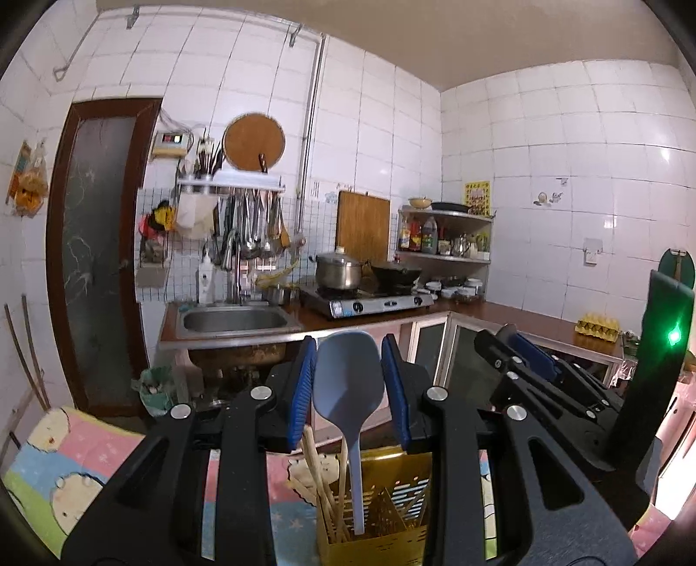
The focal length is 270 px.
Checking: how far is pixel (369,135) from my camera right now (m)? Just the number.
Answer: 1.76
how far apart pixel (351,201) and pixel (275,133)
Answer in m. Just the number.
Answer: 0.67
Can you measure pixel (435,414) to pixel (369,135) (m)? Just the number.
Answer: 2.00
